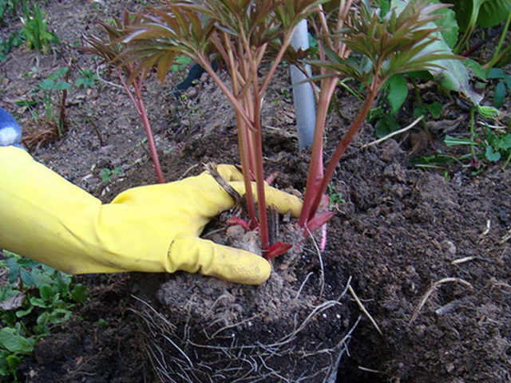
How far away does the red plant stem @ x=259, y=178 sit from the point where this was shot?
73.8 centimeters
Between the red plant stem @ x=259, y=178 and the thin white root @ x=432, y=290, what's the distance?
20.9 centimeters
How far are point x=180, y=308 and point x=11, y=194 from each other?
18.0 centimeters
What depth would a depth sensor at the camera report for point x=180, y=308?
73.9 centimeters
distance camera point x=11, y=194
69.2 centimeters
